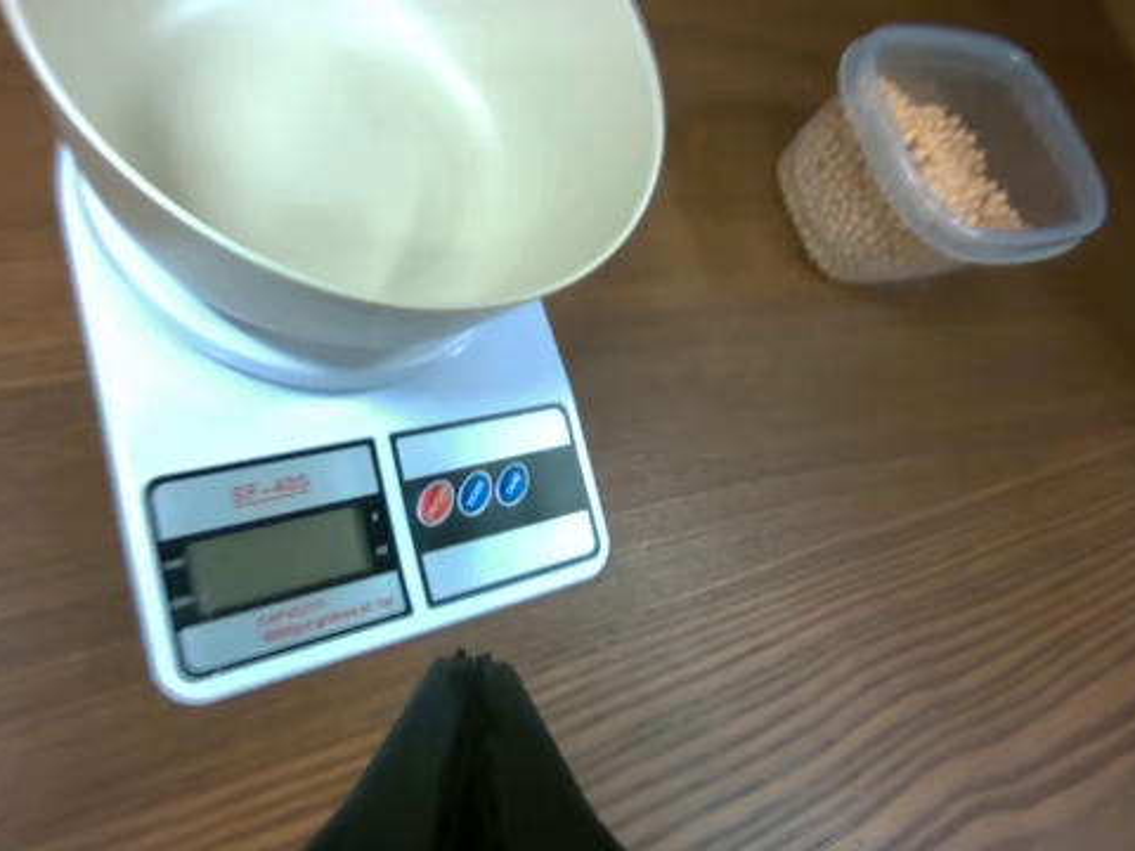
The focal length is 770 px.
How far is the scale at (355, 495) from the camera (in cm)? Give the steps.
Actual size ≈ 14.8 cm
Opposite edges: (105, 432), (549, 335)
Size in the image = √((549 − 105)² + (432 − 335)²) = 454 px
Distance = focal length × actual size / size in the image = 770 × 14.8 / 454 = 25.1 cm
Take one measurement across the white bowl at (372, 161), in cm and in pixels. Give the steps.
Actual size ≈ 14.1 cm
Opposite edges: (86, 173), (656, 173)
Size in the image = 656 − 86 = 570 px
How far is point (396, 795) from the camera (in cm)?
6.2
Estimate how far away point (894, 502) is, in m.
0.362
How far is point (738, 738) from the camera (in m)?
0.285
